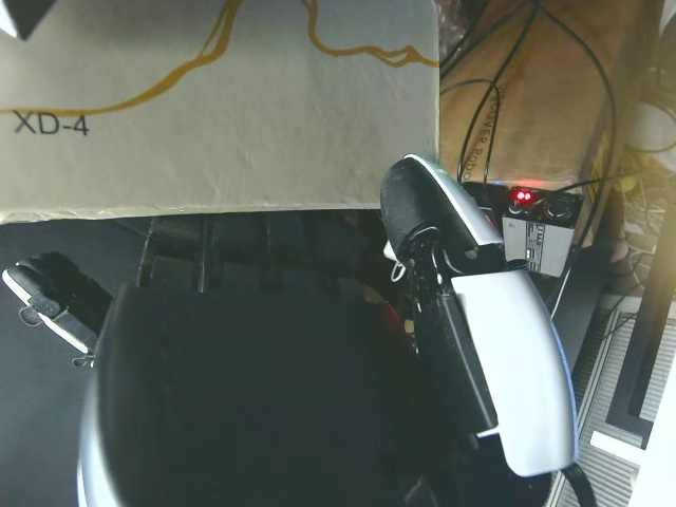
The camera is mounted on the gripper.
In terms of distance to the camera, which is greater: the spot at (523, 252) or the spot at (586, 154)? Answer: the spot at (523, 252)
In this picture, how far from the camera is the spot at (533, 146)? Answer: ~504 millimetres
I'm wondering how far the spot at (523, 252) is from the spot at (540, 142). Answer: ~181 millimetres
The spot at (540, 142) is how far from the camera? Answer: ~499 millimetres
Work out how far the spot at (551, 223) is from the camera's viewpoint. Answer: ~486 millimetres
